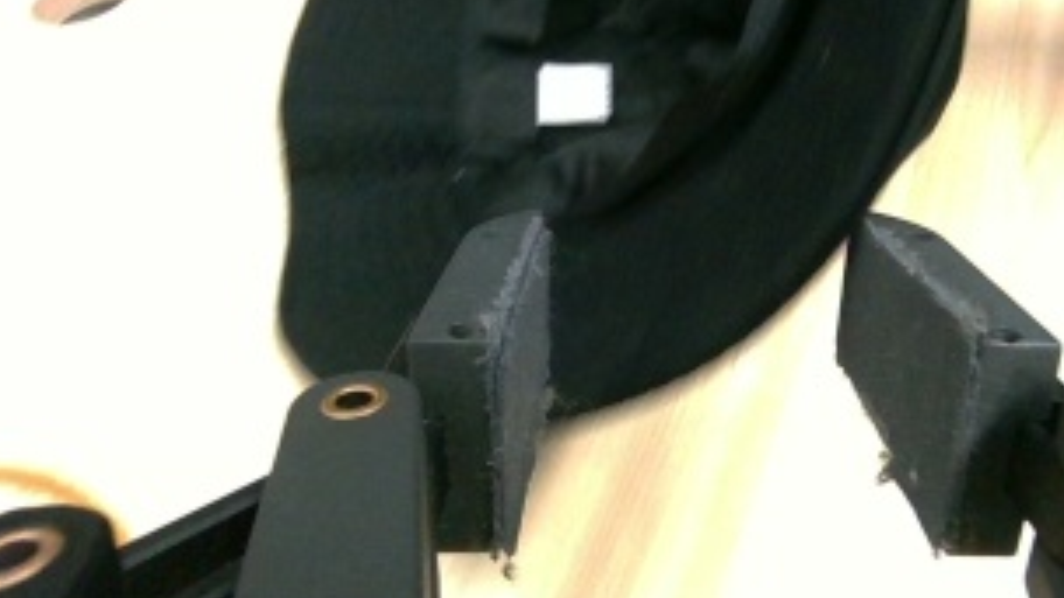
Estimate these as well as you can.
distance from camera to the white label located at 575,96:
30.2 cm
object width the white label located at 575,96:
2.9 cm
